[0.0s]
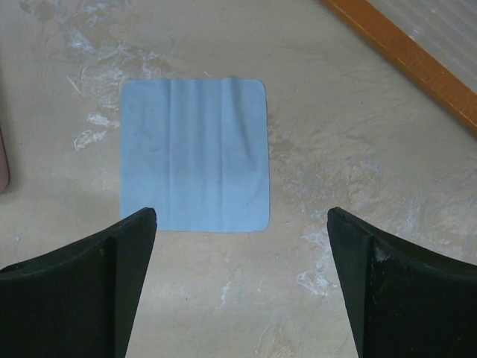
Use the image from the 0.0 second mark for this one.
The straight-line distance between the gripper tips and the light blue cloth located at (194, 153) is 12.9 centimeters.
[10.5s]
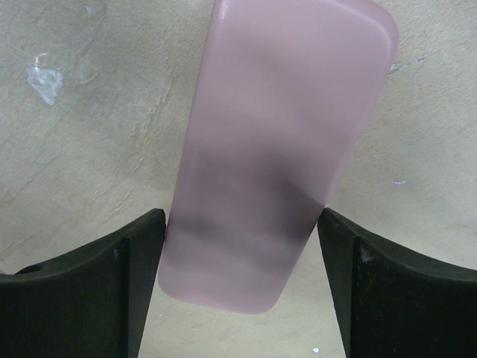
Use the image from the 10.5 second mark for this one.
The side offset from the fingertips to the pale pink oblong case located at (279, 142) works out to 1.6 centimeters to the right.
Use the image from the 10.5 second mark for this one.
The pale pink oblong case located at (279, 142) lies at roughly 12.2 centimeters from the camera.
